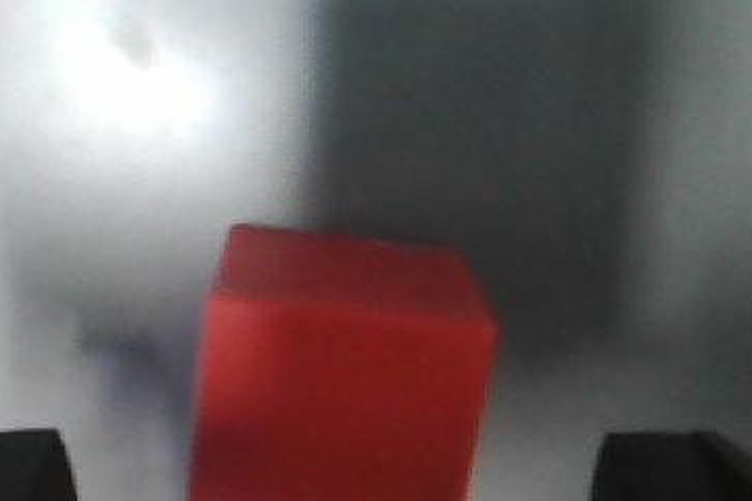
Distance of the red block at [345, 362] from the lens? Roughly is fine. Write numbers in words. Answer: one hundred twenty-six millimetres
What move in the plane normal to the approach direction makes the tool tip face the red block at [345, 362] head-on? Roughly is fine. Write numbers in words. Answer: four millimetres right and eleven millimetres up
